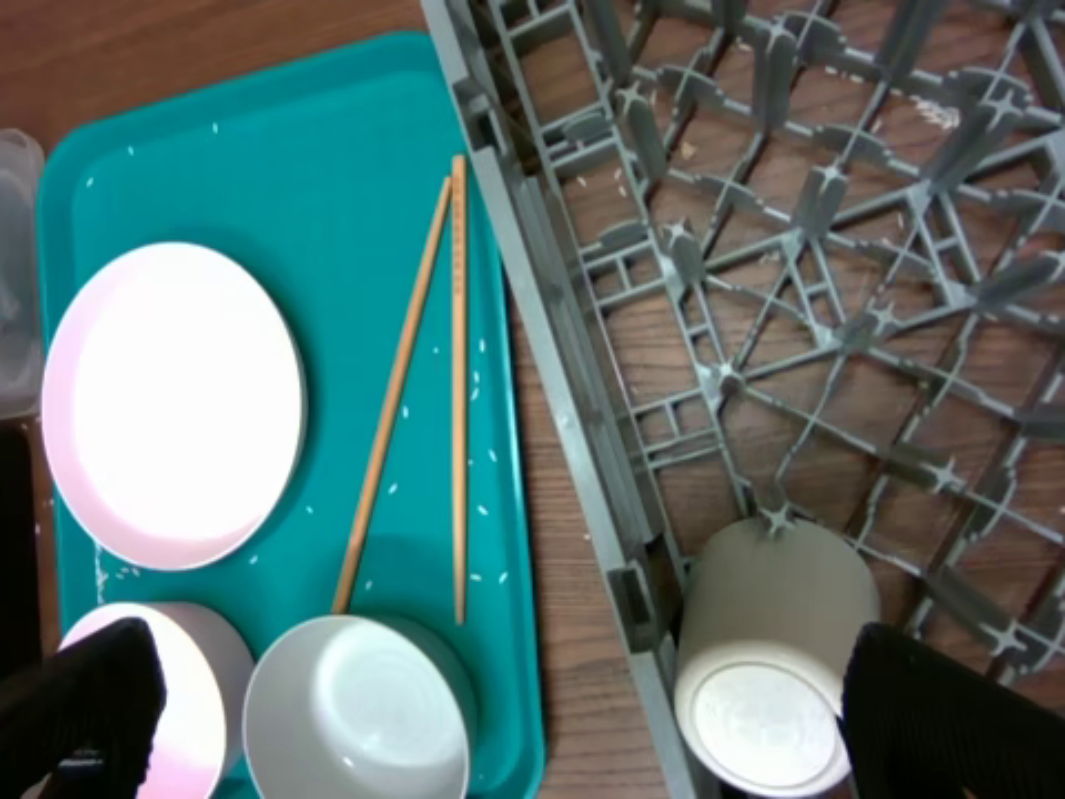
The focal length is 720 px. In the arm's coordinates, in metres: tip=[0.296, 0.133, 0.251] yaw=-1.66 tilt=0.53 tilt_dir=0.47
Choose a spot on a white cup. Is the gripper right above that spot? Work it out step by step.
White cup: pixel (784, 598)
Where the gripper would land: (662, 477)
Gap right in the image: about 0.048 m
Gap up in the image: about -0.032 m
Image right, in the arm's axes = (cos(yaw), sin(yaw)) = (cos(-1.66), sin(-1.66)) = (-0.089, -0.996)
Image up, in the arm's axes = (-sin(yaw), cos(yaw)) = (0.996, -0.089)
Move = gap right * image right + gap up * image up = 0.048 * (-0.089, -0.996) + (-0.032) * (0.996, -0.089) = (-0.036, -0.045) m
Goal = tip + move = (0.296, 0.133) + (-0.036, -0.045) = (0.260, 0.088) m
Distance to move = sqrt((-0.036)^2 + (-0.045)^2) = 0.058 m
Lined up (within 0.02 m)? 0.058 >= 0.02, so no
